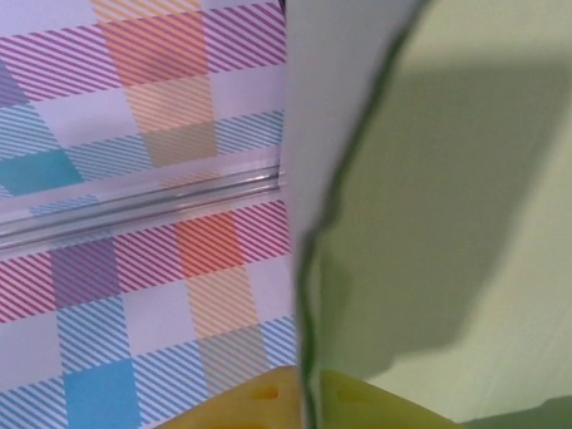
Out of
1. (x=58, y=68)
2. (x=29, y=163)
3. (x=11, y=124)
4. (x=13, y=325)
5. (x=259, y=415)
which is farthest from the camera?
(x=13, y=325)

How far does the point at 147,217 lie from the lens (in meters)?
0.723

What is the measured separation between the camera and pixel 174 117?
0.566 meters

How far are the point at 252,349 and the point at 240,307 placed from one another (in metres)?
0.060

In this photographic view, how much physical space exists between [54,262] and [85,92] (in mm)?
307

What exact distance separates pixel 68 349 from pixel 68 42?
0.411 m

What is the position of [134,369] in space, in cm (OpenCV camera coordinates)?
(-19.8, 20.4, 65.3)

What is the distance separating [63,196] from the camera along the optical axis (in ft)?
2.181

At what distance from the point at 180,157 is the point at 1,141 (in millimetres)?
204

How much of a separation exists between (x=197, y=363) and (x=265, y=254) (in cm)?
17.8

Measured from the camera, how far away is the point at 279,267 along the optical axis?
0.720 m

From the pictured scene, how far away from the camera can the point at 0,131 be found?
514mm

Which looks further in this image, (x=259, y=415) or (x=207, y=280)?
(x=207, y=280)

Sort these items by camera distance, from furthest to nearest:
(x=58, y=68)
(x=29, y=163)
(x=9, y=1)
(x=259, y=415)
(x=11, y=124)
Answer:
(x=29, y=163) > (x=11, y=124) > (x=58, y=68) > (x=9, y=1) > (x=259, y=415)

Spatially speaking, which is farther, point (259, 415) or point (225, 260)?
point (225, 260)

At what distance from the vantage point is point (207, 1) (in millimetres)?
424

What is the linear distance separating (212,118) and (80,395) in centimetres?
39.1

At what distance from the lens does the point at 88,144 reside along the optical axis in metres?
0.575

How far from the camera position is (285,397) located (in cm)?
8.0

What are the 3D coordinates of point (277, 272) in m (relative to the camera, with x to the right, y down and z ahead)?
(-0.011, 0.084, 0.717)

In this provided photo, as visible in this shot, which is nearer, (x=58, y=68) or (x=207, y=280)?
(x=58, y=68)

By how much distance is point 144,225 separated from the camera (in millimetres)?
728

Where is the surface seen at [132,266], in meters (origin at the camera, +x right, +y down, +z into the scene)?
(-0.217, 0.074, 0.705)
